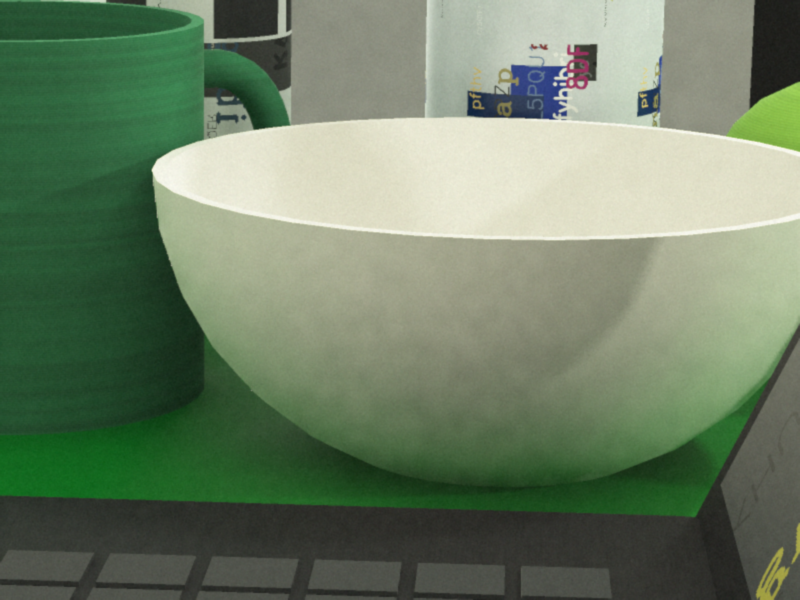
### Estimate depth: the bowl at [490, 312]. Use centimeters. Roughly is fine. Leave out the unit.
49

### is the mug at [97, 208] closer than 100 centimetres to the camera
Yep

### between the spot at pixel [514, 381] and the spot at pixel [320, 155] which is further from camera
spot at pixel [320, 155]

### distance from camera to the spot at pixel [10, 365] in centimeters? Roughly is fine. Leave out the unit.
57

### Tell me how far into the scene the spot at pixel [550, 278] sits, measured from the camera. Use centimeters. Roughly is fine. Leave out the unit.
49

### Work out how far the spot at pixel [154, 372] is from the camera's viewpoint. Use centimeters. Roughly is fine. Leave out the unit.
59

### Find the real distance, not the image one, between the spot at pixel [320, 155] and the bowl at [490, 312]. Use centimeters. Roughly is fine. Leave out the unit.
15

